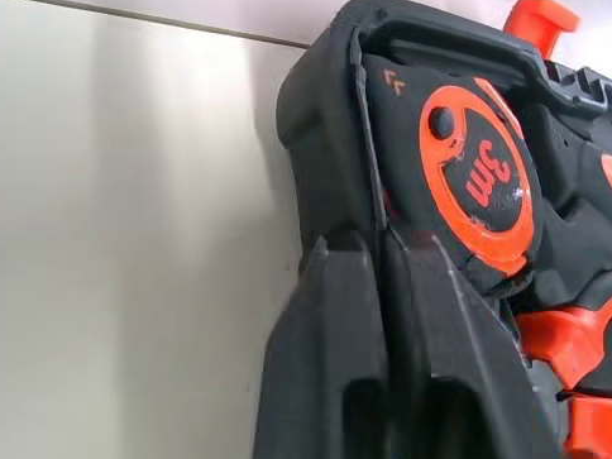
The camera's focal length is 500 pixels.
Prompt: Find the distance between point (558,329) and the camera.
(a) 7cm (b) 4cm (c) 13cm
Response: c

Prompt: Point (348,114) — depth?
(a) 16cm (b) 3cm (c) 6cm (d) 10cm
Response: d

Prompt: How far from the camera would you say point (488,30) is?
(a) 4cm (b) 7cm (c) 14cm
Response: c

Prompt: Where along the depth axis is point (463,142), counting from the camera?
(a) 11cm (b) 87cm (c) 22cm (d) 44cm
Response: a

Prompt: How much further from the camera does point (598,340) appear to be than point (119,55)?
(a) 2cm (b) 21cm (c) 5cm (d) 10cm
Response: a

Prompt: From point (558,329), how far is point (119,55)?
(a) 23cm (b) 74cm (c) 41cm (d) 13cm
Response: d

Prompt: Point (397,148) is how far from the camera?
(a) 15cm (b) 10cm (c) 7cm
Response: b

